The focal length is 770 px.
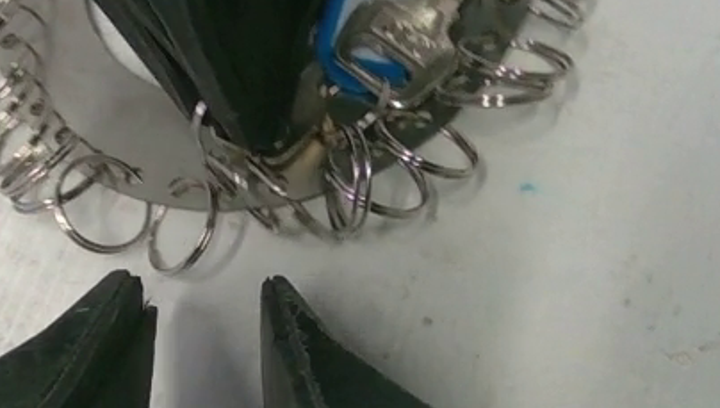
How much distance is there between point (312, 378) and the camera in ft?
0.30

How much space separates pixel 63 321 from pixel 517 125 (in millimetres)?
104

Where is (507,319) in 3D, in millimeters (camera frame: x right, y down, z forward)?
(28, 23, 158)

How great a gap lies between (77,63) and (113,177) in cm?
3.5

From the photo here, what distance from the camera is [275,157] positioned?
16.5 centimetres

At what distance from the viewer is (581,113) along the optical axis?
6.68 inches

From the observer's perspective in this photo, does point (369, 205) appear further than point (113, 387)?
Yes

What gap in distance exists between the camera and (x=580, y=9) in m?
0.18

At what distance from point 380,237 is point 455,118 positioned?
3.1cm

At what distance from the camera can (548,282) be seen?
6.28 inches

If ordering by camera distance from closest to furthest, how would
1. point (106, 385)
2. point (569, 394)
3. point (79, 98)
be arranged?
1. point (106, 385)
2. point (569, 394)
3. point (79, 98)

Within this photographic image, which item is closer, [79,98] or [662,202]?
[662,202]

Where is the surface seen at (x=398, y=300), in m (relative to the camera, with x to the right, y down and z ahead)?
(0.007, 0.020, 0.161)

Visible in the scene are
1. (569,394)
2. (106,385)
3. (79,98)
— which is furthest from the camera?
(79,98)

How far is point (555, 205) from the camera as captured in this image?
6.46 inches

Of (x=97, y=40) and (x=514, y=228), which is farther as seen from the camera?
(x=97, y=40)

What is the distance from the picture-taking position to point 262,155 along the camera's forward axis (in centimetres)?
16.4

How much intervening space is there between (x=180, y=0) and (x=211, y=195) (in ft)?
0.20

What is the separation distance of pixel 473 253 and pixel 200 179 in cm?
6.2

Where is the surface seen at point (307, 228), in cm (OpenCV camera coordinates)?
(-1.2, 0.5, 16.7)

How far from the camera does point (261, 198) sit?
16.9 cm

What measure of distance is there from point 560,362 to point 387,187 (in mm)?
48

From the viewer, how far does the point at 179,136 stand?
0.582 ft
